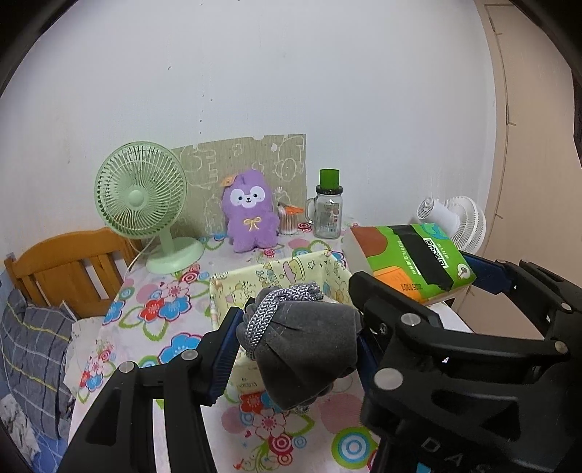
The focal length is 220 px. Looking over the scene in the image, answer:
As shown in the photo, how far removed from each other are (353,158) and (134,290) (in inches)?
29.21

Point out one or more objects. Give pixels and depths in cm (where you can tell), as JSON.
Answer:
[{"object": "purple plush toy", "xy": [251, 211], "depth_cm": 55.4}, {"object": "small cotton-swab cup", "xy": [287, 218], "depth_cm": 62.3}, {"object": "grey drawstring pouch", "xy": [305, 349], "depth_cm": 8.5}, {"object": "yellow fabric storage box", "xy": [239, 287], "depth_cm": 33.8}, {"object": "plaid pillow", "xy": [32, 349]}, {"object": "green desk fan", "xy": [142, 203], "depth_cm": 36.6}]

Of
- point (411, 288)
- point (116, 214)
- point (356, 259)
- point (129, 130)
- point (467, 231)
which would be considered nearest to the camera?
point (411, 288)

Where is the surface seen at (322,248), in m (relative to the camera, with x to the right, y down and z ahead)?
(0.076, -0.015, 0.576)

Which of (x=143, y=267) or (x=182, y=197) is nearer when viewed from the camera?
(x=182, y=197)

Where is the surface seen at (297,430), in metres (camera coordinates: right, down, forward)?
(0.006, 0.210, 0.207)

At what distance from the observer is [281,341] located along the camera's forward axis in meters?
0.089

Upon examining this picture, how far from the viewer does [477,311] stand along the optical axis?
1021 mm

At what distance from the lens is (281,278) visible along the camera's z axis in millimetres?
358

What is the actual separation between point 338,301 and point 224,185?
0.437 m

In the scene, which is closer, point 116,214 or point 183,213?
point 116,214

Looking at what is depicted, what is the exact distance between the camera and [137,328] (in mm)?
340

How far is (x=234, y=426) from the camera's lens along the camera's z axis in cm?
20.8

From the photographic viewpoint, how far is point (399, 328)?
0.211 ft

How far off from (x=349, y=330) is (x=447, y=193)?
1070mm

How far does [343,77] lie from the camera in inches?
20.52

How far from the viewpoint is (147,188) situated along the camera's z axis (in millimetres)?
359

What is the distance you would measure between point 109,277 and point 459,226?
50.40 inches
